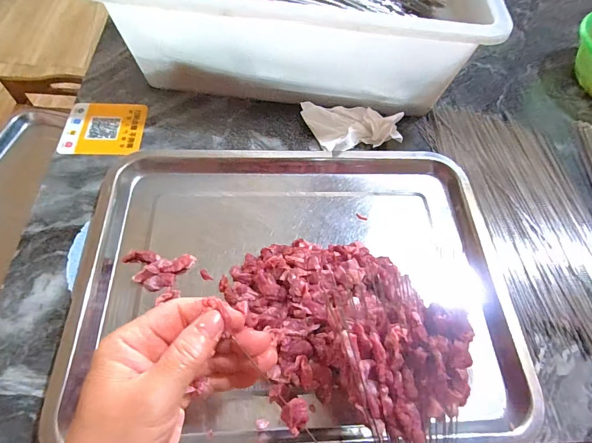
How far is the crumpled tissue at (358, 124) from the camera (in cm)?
42.9
